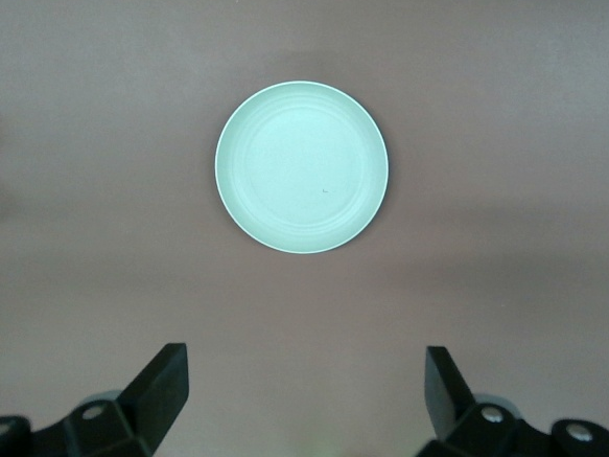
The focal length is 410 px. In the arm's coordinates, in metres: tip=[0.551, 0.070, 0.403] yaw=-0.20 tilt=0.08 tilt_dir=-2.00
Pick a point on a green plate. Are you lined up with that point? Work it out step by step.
Green plate: pixel (303, 156)
Where the gripper would land: (331, 195)
Gap right in the image ≈ -0.037 m
Gap up in the image ≈ 0.053 m
Image right, in the arm's axes = (cos(yaw), sin(yaw)) = (cos(-0.20), sin(-0.20)) = (0.980, -0.199)
Image up, in the arm's axes = (-sin(yaw), cos(yaw)) = (0.199, 0.980)
Move = gap right × image right + gap up × image up = -0.037 × (0.980, -0.199) + 0.053 × (0.199, 0.980) = (-0.026, 0.059) m
New position = tip + move = (0.551, 0.070) + (-0.026, 0.059) = (0.525, 0.129) m
Distance to move = √((-0.026)² + 0.059²) = 0.064 m
Lined up (within 0.02 m)? 0.064 ≥ 0.02, so no
